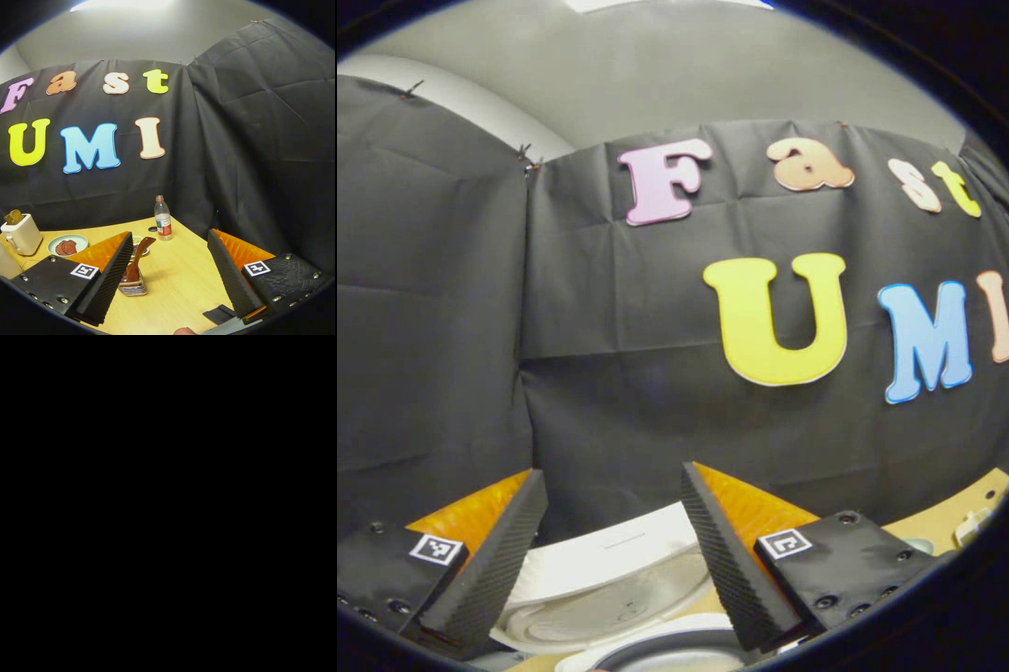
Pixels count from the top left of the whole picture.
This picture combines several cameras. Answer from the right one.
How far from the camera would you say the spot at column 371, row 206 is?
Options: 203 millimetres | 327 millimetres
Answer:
327 millimetres
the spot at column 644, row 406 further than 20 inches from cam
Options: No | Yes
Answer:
Yes
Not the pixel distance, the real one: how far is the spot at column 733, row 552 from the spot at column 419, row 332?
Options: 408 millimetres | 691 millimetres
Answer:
691 millimetres
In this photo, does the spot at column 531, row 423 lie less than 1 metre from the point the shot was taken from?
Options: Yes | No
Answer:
Yes
